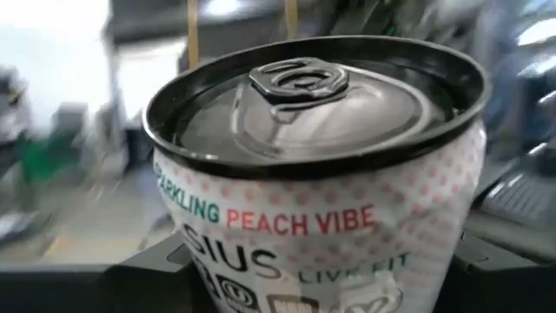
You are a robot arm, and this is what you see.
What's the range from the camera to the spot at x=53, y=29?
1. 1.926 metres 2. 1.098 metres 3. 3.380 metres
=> 3
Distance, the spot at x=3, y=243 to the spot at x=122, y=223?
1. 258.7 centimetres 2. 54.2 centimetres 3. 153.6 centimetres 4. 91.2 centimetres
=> 4
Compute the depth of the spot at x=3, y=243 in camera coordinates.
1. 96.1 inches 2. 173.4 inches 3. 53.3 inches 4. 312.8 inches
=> 1
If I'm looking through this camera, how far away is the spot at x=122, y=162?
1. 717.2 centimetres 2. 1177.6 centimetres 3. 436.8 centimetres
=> 3
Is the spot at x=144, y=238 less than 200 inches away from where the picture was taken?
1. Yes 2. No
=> 1
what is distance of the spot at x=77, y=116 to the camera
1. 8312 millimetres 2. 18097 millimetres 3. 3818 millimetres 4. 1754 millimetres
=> 3
